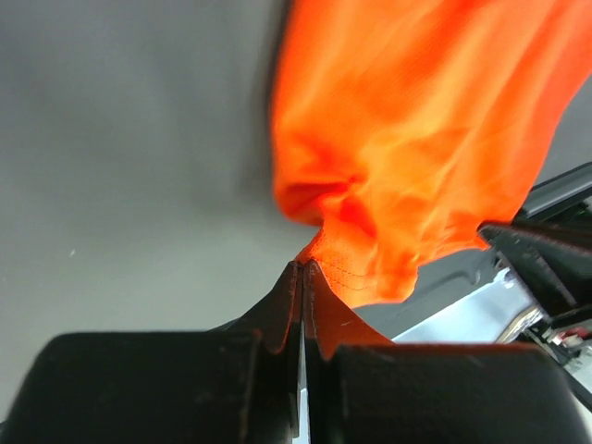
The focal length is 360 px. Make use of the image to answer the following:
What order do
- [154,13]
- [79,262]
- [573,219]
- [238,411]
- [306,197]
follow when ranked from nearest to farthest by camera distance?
[238,411] → [154,13] → [79,262] → [306,197] → [573,219]

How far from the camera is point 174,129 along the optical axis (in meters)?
0.12

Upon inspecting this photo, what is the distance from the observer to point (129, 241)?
142mm

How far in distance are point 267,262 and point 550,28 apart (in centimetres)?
18.5

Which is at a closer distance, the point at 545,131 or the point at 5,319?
the point at 5,319

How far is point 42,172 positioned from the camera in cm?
10.9

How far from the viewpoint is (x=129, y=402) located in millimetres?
31

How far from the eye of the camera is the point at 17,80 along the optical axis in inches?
3.62

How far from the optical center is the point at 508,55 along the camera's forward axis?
17.1 centimetres

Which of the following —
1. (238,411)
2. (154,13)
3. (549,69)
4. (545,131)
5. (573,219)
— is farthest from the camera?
(573,219)

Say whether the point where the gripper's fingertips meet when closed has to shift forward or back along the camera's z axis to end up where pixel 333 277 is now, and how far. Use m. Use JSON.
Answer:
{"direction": "forward", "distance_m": 0.022}

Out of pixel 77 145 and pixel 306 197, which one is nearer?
pixel 77 145

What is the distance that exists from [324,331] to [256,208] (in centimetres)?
9.7

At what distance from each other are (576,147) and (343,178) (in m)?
0.28

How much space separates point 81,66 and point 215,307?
0.14 metres

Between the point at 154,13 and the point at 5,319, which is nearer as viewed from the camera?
the point at 154,13

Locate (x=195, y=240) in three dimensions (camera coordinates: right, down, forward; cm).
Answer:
(-4.7, 0.8, 16.0)

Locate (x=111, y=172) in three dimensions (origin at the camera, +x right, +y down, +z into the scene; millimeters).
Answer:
(-63, -17, 120)

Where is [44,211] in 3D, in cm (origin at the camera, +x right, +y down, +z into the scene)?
(-8.4, -0.4, 11.7)

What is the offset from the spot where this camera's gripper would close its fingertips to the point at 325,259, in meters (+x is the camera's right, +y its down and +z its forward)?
(0.010, -0.003, 0.014)

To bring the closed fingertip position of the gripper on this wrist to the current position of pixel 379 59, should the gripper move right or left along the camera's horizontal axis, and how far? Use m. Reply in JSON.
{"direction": "right", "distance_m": 0.030}

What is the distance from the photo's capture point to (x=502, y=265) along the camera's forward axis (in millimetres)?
408

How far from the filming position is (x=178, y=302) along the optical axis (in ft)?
0.60

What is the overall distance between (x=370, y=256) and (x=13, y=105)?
0.505ft

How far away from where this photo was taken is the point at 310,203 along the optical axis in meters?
0.17

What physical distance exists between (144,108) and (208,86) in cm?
2.1

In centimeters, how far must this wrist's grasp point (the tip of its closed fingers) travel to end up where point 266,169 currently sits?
4.5
